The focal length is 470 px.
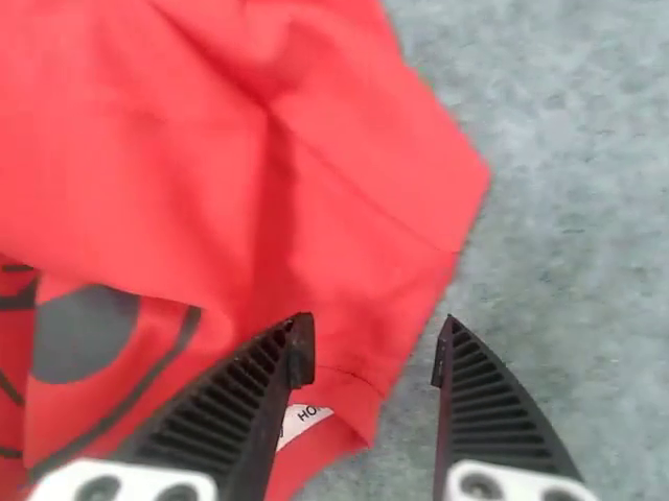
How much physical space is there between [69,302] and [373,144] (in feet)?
0.343

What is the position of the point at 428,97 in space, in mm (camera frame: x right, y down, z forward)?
(29, -53, 162)

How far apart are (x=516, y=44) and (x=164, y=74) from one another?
11.7 centimetres

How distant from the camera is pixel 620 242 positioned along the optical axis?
17.5 centimetres

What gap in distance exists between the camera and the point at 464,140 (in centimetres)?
16.5

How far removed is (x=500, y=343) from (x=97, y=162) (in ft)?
0.471

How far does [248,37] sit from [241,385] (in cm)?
10.1

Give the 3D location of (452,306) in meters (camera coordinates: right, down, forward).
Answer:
(0.039, 0.020, 0.171)

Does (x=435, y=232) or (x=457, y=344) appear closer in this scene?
(x=457, y=344)

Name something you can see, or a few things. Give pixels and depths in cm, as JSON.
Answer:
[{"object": "neck label", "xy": [304, 419], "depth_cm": 16.6}, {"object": "red shirt", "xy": [210, 137], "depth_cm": 13.2}]

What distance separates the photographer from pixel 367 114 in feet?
0.524

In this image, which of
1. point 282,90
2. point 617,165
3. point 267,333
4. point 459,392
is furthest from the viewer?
point 617,165

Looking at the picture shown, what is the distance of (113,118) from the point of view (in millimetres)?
122

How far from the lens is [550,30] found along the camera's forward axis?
16.6 centimetres

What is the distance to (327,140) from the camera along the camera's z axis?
0.521 ft

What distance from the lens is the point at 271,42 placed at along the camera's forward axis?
143 mm

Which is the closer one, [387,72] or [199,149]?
[199,149]

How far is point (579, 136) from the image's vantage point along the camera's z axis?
170mm
